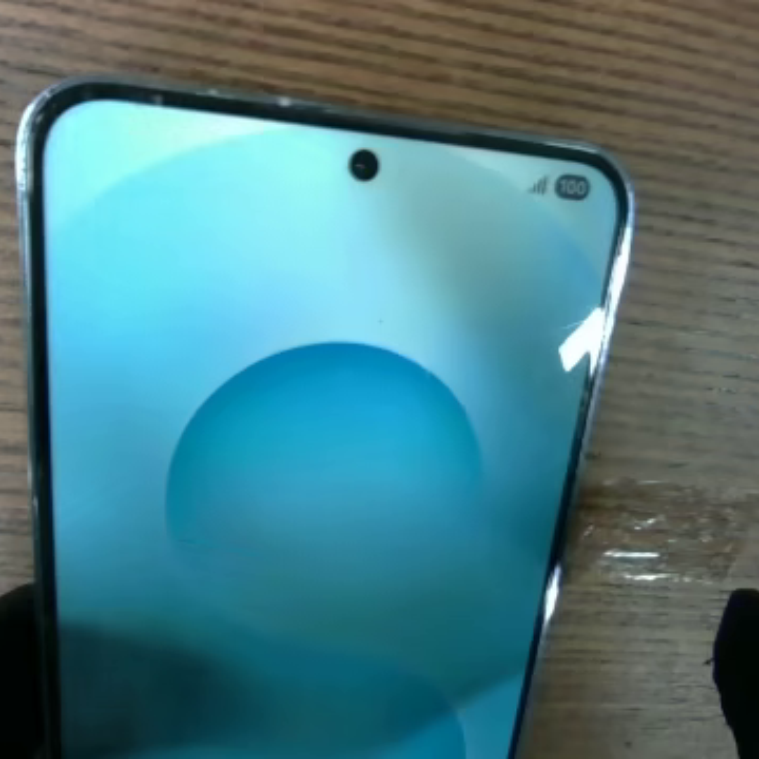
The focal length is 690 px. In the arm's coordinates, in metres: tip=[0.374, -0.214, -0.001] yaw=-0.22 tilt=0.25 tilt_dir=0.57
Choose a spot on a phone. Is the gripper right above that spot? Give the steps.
Phone: at (325, 275)
Spot straight below the gripper: (392, 623)
Offset right in the picture ≈ -0.009 m
Offset up in the picture ≈ 0.048 m
Picture right, in the arm's axes = (cos(yaw), sin(yaw)) = (cos(-0.22), sin(-0.22)) = (0.976, -0.218)
Picture up, in the arm's axes = (-sin(yaw), cos(yaw)) = (0.218, 0.976)
Move = offset right · picture right + offset up · picture up = -0.009 · (0.976, -0.218) + 0.048 · (0.218, 0.976) = (0.002, 0.049) m
New position = tip + move = (0.374, -0.214) + (0.002, 0.049) = (0.376, -0.165) m
Length of the move = √(0.002² + 0.049²) = 0.049 m
Lined up (within 0.02 m)? 0.049 ≥ 0.02, so no
